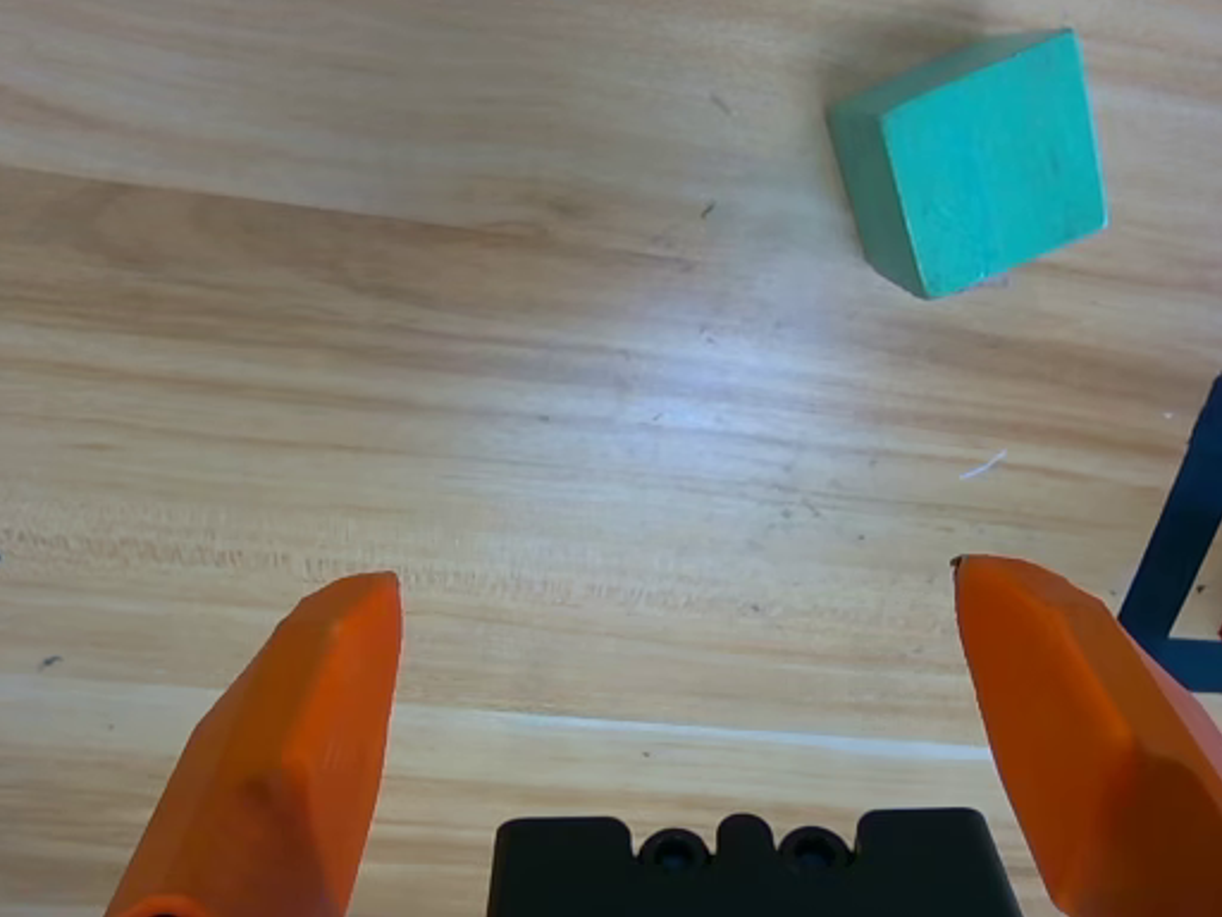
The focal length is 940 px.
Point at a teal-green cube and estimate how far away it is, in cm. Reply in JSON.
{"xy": [967, 156], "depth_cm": 18.6}
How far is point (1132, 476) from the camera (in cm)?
26.7
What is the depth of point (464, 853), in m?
0.310
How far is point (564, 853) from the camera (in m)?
0.078
